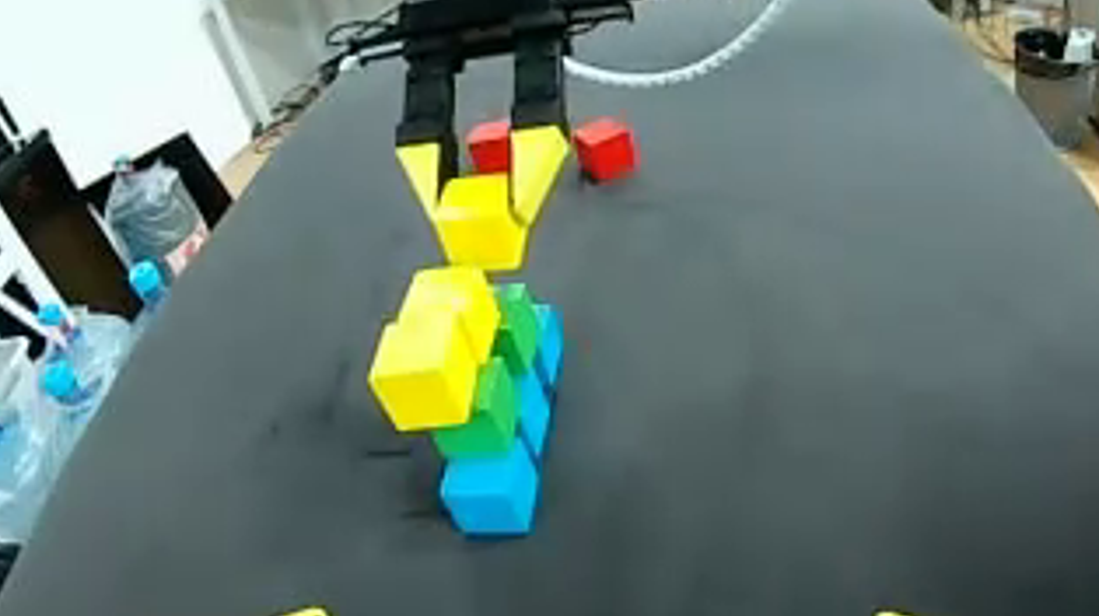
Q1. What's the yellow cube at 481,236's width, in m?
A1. About 0.036 m

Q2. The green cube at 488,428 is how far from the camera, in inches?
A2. About 11.4 in

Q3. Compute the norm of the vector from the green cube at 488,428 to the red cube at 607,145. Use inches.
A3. About 10.4 in

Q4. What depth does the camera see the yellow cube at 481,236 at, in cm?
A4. About 29.8 cm

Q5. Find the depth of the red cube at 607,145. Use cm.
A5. About 48.6 cm

